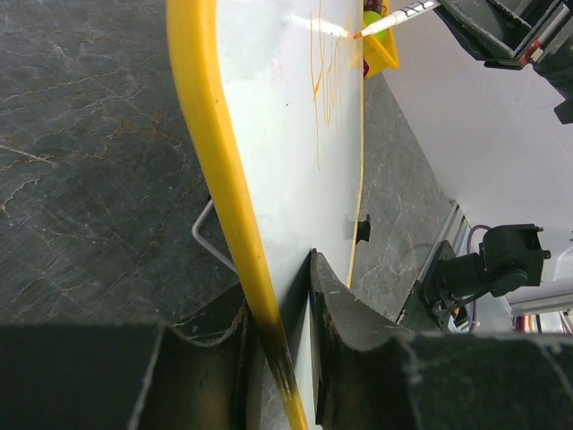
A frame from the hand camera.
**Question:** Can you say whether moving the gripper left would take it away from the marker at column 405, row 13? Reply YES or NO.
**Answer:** YES

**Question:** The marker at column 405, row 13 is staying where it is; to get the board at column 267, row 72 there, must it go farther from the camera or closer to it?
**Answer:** farther

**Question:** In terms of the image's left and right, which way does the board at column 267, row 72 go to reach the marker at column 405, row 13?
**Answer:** right

